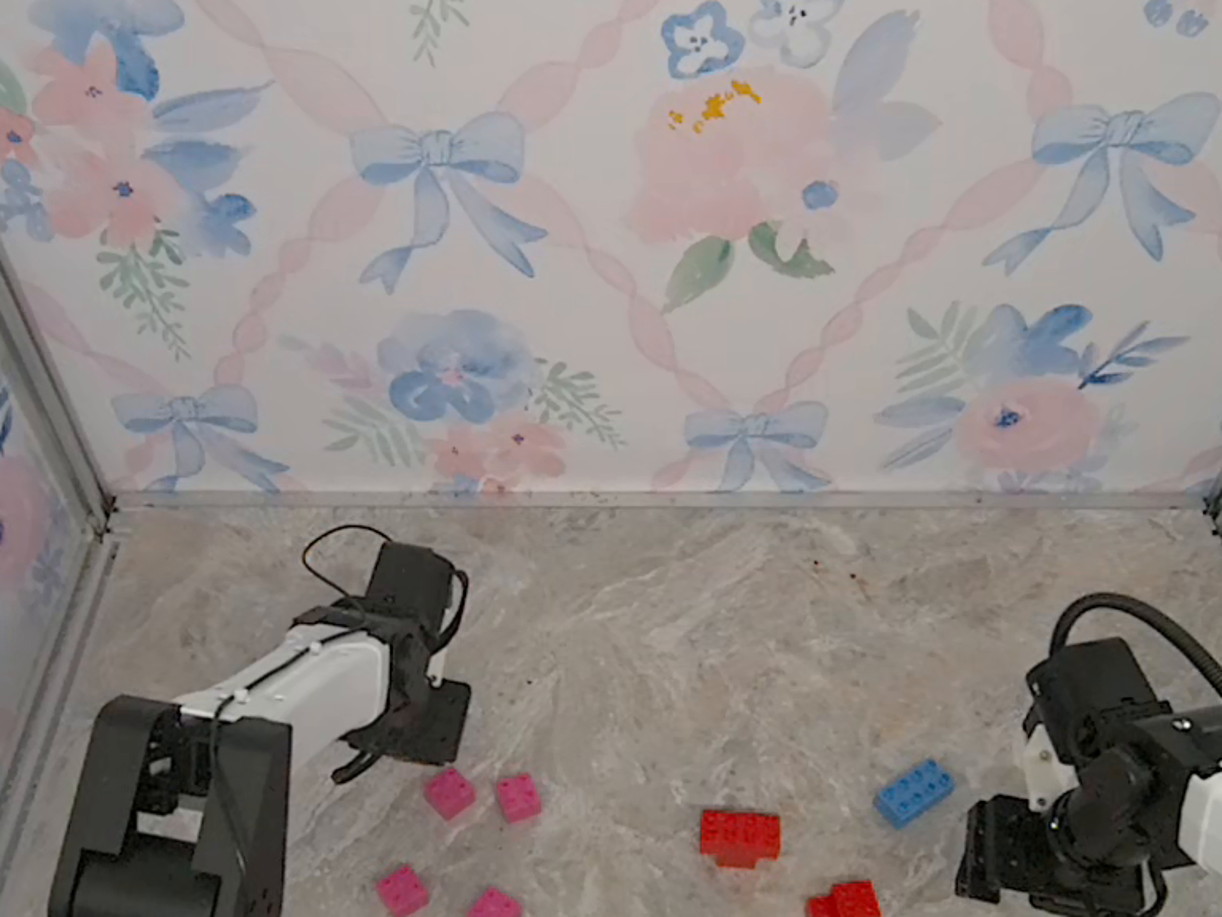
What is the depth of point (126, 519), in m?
1.24
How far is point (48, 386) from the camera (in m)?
1.13
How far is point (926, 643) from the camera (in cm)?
112.3
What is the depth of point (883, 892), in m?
0.96
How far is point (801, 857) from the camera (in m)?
0.98
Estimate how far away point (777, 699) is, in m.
1.08
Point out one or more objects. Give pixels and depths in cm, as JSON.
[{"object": "red 2x4 lego brick", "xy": [729, 838], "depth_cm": 95.1}, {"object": "blue 2x4 lego brick", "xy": [914, 793], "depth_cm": 99.3}]
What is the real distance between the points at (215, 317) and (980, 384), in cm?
73.1
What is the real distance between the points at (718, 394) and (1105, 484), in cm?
43.7
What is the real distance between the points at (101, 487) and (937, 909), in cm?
92.2
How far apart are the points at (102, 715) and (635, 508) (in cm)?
74.0
